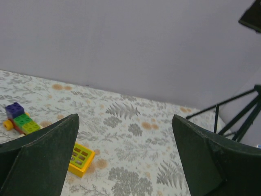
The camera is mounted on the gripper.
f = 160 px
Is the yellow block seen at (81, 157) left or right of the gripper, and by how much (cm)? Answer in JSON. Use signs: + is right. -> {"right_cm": -11.7}
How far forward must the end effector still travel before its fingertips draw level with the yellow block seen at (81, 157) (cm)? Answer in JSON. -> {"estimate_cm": 6.7}
